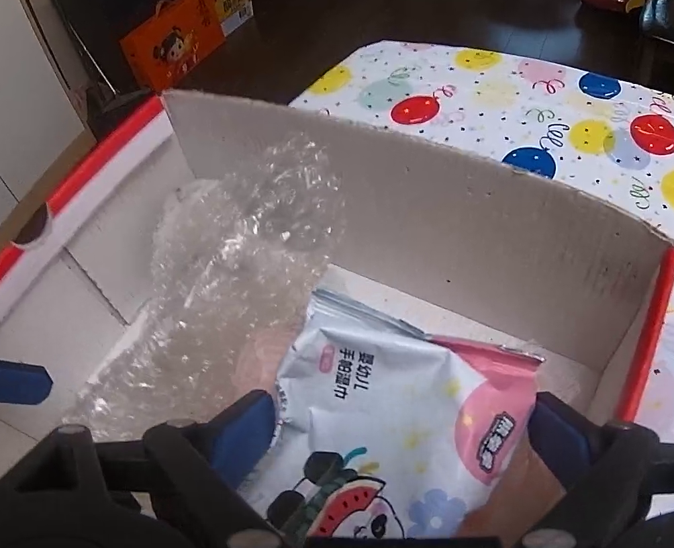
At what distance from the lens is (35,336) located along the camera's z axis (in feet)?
0.785

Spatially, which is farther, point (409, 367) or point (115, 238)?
point (115, 238)

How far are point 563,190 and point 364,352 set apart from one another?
3.85 inches

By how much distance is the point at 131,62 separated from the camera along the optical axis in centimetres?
177.6

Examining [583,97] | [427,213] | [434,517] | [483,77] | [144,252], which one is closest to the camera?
[434,517]

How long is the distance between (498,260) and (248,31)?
229.6 centimetres

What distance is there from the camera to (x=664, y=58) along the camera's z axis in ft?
3.273

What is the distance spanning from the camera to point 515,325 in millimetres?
249

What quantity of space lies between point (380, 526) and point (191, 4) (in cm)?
224.0

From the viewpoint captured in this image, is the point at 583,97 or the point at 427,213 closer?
the point at 427,213

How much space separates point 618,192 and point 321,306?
253mm

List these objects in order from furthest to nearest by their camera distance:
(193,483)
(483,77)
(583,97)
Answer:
(483,77) → (583,97) → (193,483)

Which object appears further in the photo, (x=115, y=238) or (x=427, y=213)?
(x=115, y=238)

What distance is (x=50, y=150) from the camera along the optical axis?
1.626 metres

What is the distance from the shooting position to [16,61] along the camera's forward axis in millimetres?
1376

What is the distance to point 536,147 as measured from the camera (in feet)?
1.122

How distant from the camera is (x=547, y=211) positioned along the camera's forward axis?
0.185m

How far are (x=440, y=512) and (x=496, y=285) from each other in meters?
0.136

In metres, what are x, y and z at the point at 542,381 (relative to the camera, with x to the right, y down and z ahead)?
(0.104, 0.055, 0.236)

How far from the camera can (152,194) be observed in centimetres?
28.4

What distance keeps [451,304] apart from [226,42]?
2223 millimetres

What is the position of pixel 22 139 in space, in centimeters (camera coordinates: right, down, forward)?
(-115.2, -48.1, 150.6)

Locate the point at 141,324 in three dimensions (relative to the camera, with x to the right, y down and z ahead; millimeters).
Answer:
(-128, 32, 309)
